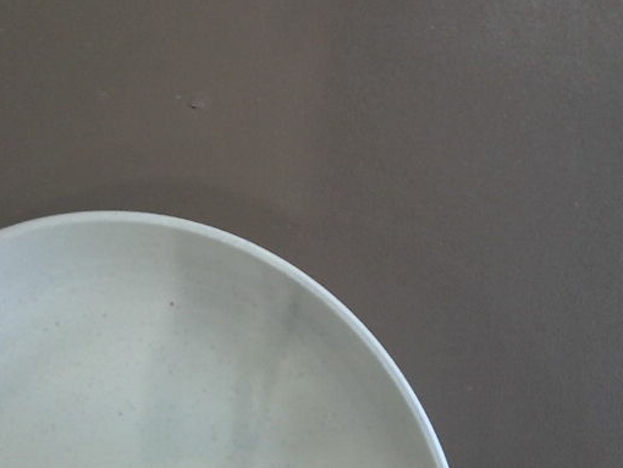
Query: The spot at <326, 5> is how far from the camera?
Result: 189 millimetres or so.
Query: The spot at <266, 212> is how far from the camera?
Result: 185 millimetres or so.
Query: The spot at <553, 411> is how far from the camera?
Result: 168 millimetres or so.
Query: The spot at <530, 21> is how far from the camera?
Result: 178 millimetres or so.
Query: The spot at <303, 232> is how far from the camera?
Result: 183 millimetres or so.
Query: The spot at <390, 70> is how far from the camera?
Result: 183 millimetres or so.
